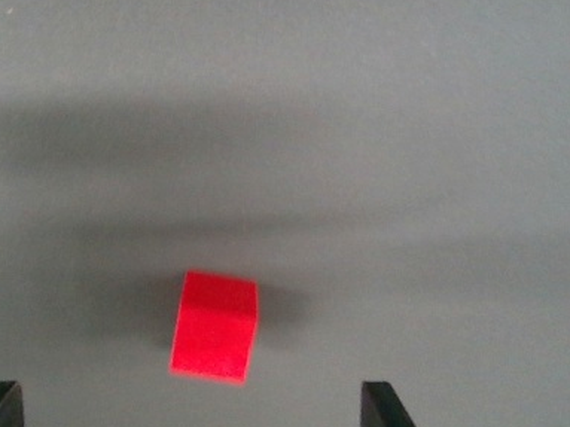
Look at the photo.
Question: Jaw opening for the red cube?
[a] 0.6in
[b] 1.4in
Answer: [b] 1.4in

